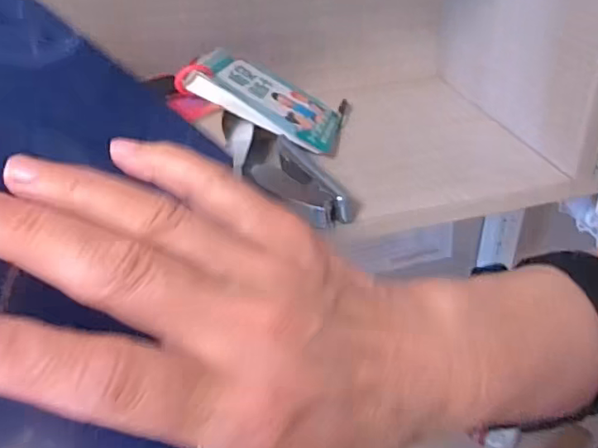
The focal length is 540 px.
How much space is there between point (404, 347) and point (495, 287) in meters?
0.05

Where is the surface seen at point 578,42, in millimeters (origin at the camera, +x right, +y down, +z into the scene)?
(209, -136, 415)

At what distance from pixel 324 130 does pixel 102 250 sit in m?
0.40

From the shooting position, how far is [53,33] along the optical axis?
21.3 cm

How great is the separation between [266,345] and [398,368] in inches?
1.89

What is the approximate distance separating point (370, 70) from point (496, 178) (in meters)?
0.26

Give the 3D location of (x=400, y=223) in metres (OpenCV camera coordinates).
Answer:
(0.082, 0.000, 0.442)

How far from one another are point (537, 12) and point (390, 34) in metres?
0.21

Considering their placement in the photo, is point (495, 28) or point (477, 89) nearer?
point (495, 28)

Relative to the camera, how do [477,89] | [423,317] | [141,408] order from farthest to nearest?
[477,89] > [423,317] > [141,408]

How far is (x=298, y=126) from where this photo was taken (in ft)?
1.66

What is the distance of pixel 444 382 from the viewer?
0.18 meters

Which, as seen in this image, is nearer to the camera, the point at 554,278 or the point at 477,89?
the point at 554,278

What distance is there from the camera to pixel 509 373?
0.621 ft

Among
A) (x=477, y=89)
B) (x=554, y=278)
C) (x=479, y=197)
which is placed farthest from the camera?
(x=477, y=89)

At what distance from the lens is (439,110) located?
1.973ft

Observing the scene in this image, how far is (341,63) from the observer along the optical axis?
0.64m

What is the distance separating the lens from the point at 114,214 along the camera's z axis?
16.0 cm

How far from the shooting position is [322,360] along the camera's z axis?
6.20 inches

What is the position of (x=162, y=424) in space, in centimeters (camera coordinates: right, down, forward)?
(-3.5, 5.1, 13.7)

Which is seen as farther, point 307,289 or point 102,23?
point 102,23

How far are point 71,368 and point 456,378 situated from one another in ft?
0.40

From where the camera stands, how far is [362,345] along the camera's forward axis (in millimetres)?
170
